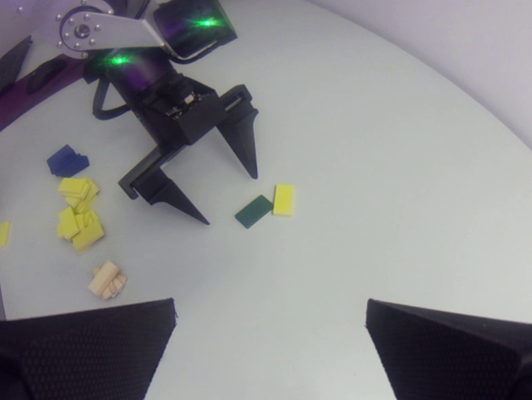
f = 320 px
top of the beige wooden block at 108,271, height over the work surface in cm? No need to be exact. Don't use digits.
Two centimetres
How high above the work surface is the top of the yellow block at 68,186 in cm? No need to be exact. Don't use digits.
Four centimetres
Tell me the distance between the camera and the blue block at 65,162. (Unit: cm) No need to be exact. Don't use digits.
Thirty-seven centimetres
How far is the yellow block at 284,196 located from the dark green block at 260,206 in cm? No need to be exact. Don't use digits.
Three centimetres
